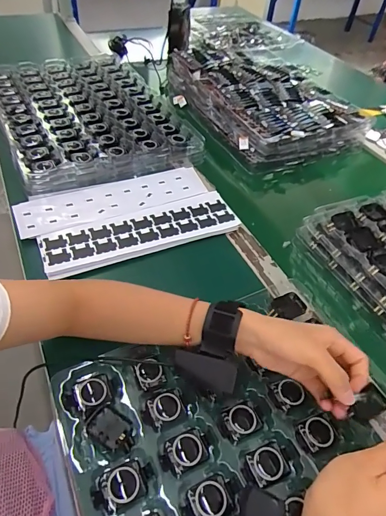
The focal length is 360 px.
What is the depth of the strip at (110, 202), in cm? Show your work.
Opposite edges: (16, 222), (198, 176)
Physical span ≈ 31.7 cm
Apparent span = √((198 − 16)² + (222 − 176)²) = 188 px
Depth = focal length × physical span ÷ apparent span = 360 × 31.7 ÷ 188 = 60.7 cm
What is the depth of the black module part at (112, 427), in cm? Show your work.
Opposite edges: (89, 420), (130, 449)
Physical span ≈ 5.0 cm
Apparent span = √((130 − 89)² + (449 − 420)²) = 50 px
Depth = focal length × physical span ÷ apparent span = 360 × 5.0 ÷ 50 = 36.0 cm
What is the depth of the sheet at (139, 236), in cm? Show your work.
Opposite edges: (42, 260), (229, 208)
Physical span ≈ 30.2 cm
Apparent span = √((229 − 42)² + (260 − 208)²) = 194 px
Depth = focal length × physical span ÷ apparent span = 360 × 30.2 ÷ 194 = 56.0 cm
